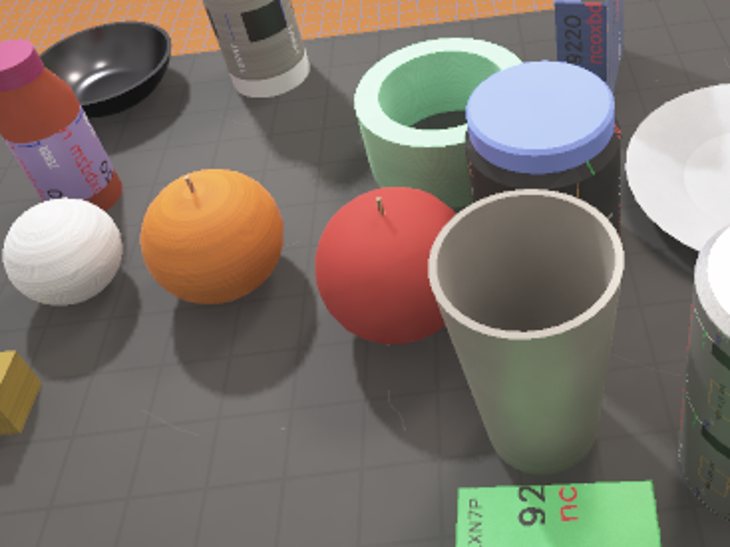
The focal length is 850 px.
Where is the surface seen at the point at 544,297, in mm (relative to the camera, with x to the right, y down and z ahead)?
(78, 10, 367)

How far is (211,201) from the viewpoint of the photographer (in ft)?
1.44

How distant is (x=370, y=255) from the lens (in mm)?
390

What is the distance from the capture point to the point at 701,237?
0.42m

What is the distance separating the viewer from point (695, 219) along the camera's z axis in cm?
43.5

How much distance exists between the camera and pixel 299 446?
1.356ft

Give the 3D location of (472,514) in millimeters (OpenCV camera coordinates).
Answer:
(44, 94, 350)

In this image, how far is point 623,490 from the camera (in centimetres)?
34.1

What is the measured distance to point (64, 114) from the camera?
1.640ft

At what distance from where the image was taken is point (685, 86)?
0.52 m

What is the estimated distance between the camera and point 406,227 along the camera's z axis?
39.2cm

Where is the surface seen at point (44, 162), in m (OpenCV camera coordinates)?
(-0.178, -0.065, 0.511)
